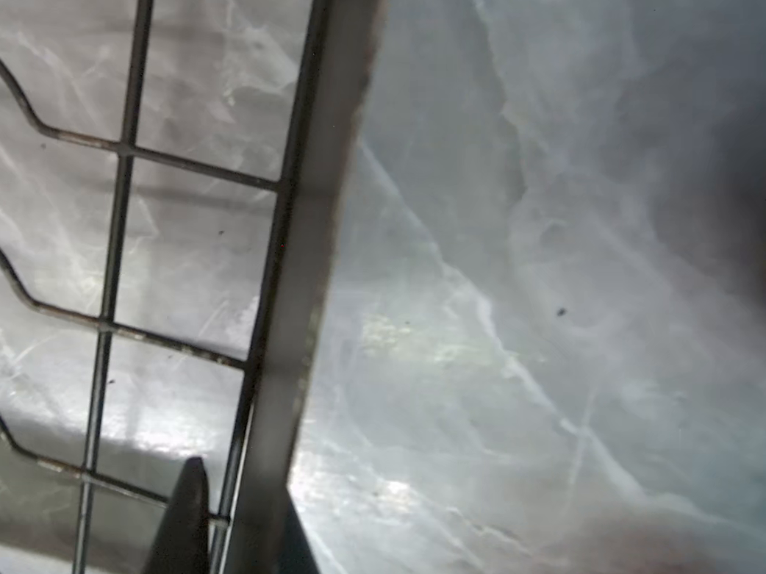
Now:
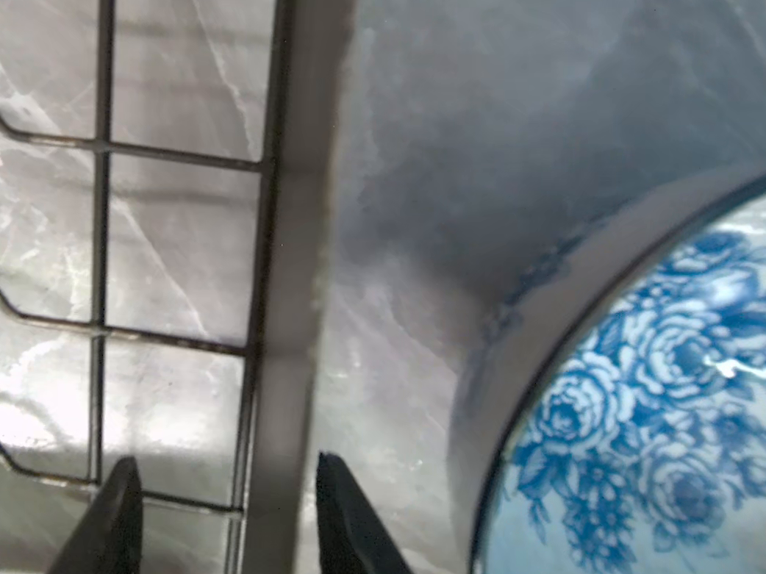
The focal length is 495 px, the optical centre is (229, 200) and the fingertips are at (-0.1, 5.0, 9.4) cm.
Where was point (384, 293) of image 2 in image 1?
[642, 208]
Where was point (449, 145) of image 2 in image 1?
[721, 37]
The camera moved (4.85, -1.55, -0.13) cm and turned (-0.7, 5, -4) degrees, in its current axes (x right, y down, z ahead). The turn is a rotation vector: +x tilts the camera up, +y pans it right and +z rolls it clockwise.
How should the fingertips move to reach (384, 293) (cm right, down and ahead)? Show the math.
In image 1: (642, 208)
Lens distortion: small
With the camera's turn undone = (642, 208) rotated by (0.7, -5, 4) degrees = (572, 227)
Parallax in x = 572 - 384 = 188 px
Pixels from centre = 572 - 229 = 343 px
Depth = (focal length * move right - pixels from centre * move ahead) / parallax = (495 * 4.85 - 343 * (-0.13)) / 188 = (2400.75 - (-44.59)) / 188 = 2445.34 / 188 = 13.0 cm
Right of the camera = (x - centre x) * depth / focal length = (384 - 229) * 13.0 / 495 = 4.1 cm
Down from the camera = (y - centre y) * depth / focal length = (293 - 200) * 13.0 / 495 = 2.4 cm
From the fingertips = (right, down, depth) - fingertips = (4.1, 2.4, 13.0) - (-0.1, 5.0, 9.4) = (4.2, -2.6, 3.6) cm
Between the fingers? no
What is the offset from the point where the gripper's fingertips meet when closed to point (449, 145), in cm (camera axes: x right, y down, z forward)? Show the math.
In image 1: (721, 37)
Lens distortion: small
With the camera's turn undone = (721, 37) rotated by (0.7, -5, 4) degrees = (653, 74)
Parallax in x = 653 - 449 = 204 px
Pixels from centre = 653 - 229 = 424 px
Depth = (focal length * move right - pixels from centre * move ahead) / parallax = (495 * 4.85 - 424 * (-0.13)) / 204 = (2400.75 - (-55.12)) / 204 = 2455.87 / 204 = 12.0 cm
Right of the camera = (x - centre x) * depth / focal length = (449 - 229) * 12.0 / 495 = 5.3 cm
Down from the camera = (y - centre y) * depth / focal length = (145 - 200) * 12.0 / 495 = -1.3 cm
From the fingertips = (right, down, depth) - fingertips = (5.3, -1.3, 12.0) - (-0.1, 5.0, 9.4) = (5.4, -6.3, 2.6) cm
Between the fingers? no
